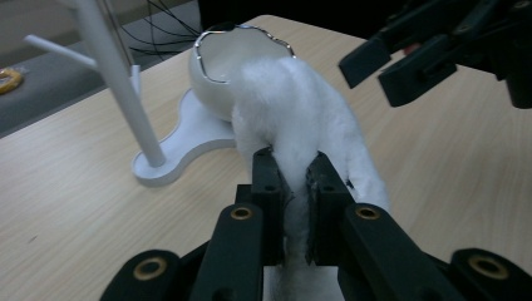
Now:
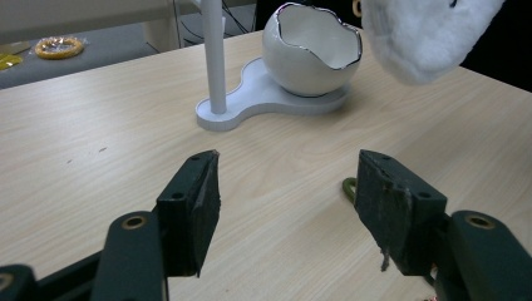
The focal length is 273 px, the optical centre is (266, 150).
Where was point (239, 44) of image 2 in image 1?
[175, 67]
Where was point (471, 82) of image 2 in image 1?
hidden
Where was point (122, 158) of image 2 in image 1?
[56, 246]
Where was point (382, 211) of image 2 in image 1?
on the gripper
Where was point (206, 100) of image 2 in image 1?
[140, 154]
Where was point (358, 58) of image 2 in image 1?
hidden
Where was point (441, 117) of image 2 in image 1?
[390, 116]
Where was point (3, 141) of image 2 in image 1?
out of view
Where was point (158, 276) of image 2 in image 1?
on the gripper
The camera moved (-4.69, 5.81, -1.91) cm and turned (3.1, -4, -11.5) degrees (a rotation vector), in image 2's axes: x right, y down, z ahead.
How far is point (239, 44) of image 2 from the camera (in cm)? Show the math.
In image 1: (175, 67)
Lens distortion: small
With the camera's turn undone = (175, 67) rotated by (-3.1, 4, 11.5) degrees = (213, 70)
Shift in x = 213 − 239 = -26 px
Pixels from centre = 213 − 266 = -53 px
Depth = (focal length × move right − pixels from centre × move ahead) ÷ shift = (273 × (-4.69) − (-53) × (-1.91)) ÷ (-26) = (-1280.37 − 101.23) ÷ (-26) = -1381.6 ÷ (-26) = 53.1 cm
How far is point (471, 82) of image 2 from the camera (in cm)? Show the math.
In image 1: hidden, so can't triangulate
Estimated depth ≈ 47.8 cm
